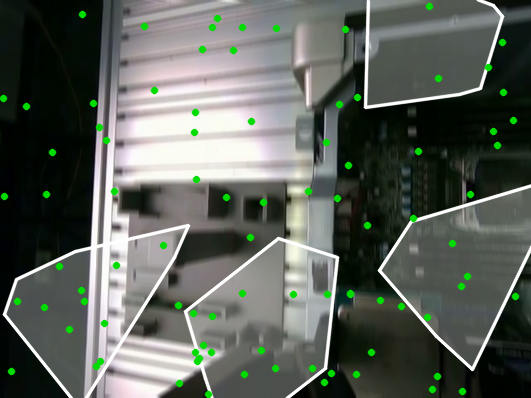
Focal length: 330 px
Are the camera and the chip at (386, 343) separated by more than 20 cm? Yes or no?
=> No.
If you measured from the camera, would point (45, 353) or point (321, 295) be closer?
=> Point (321, 295).
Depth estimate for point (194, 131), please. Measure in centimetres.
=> 41.9 cm.
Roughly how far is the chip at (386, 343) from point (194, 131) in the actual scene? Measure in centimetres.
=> 34.4 cm.
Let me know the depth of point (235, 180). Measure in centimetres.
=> 39.6 cm.
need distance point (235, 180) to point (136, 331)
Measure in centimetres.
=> 22.0 cm.
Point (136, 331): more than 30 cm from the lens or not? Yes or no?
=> Yes.
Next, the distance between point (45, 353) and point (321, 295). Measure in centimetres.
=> 177.0 cm.
